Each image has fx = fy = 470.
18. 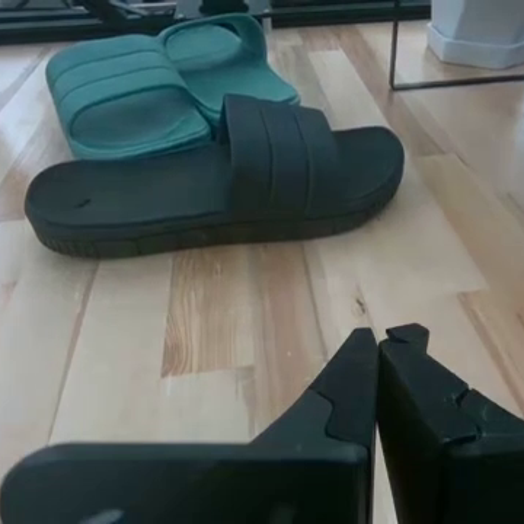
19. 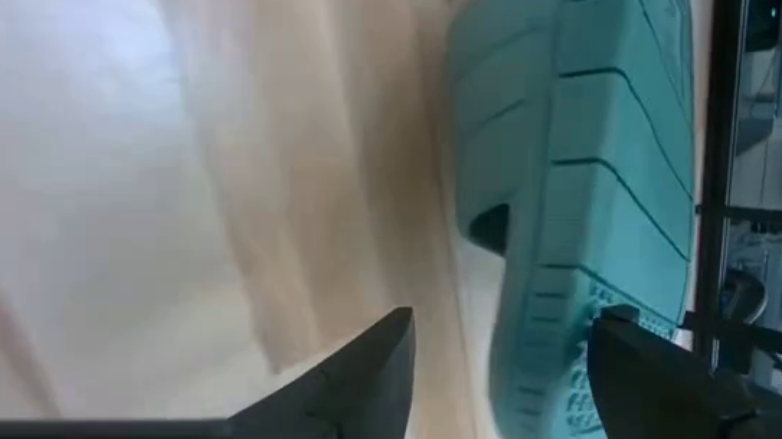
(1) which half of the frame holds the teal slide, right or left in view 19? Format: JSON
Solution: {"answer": "right"}
